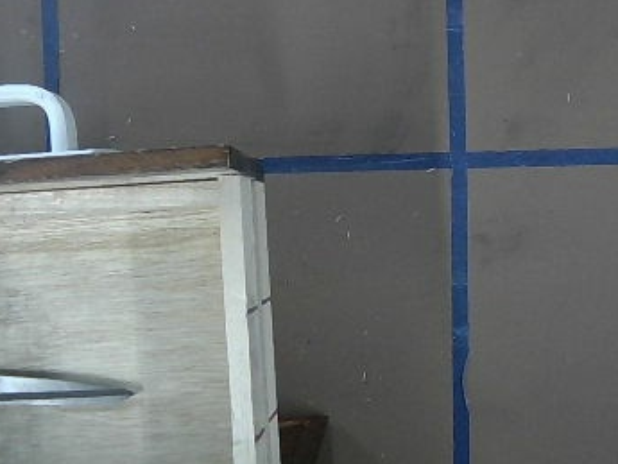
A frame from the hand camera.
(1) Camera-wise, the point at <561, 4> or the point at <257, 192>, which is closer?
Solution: The point at <257, 192>.
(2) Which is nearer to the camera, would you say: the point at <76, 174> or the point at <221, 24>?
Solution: The point at <76, 174>.
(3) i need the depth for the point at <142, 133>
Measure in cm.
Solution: 51 cm.
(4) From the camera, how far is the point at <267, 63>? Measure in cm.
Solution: 50 cm.
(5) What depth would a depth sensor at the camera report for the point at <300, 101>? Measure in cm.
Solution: 50 cm.
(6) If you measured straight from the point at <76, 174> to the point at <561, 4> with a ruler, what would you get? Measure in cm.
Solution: 29 cm.
